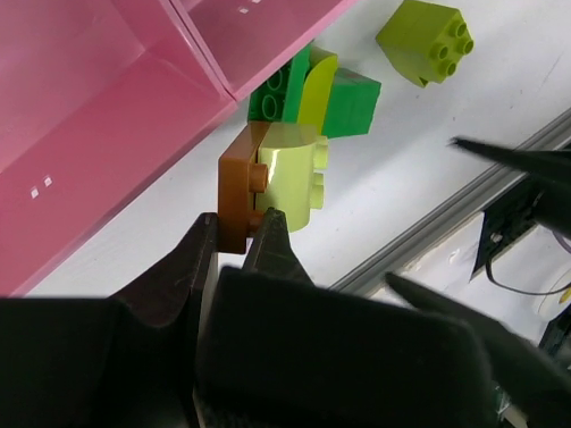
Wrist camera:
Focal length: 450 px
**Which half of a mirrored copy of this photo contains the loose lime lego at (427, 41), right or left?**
left

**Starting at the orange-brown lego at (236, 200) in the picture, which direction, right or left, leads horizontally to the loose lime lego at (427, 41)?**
right

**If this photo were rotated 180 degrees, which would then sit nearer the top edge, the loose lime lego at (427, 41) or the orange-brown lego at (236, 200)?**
the orange-brown lego

